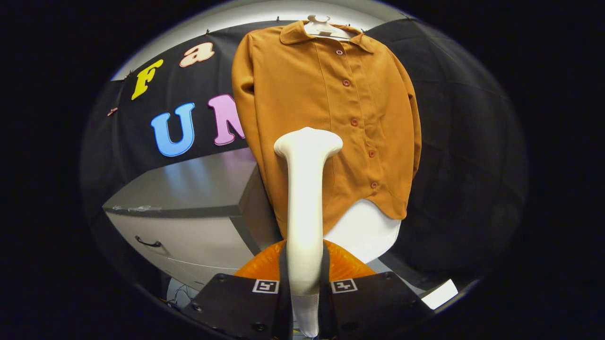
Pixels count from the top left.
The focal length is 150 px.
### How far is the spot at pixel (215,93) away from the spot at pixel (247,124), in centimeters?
It comes to 67.0cm.

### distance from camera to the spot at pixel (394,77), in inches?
Roughly 10.2in.

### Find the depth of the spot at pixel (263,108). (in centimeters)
Maybe 24.7cm.

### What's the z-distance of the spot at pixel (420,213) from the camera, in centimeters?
Roughly 62.3cm from the viewpoint.

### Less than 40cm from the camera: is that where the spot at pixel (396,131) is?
yes

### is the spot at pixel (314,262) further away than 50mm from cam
yes

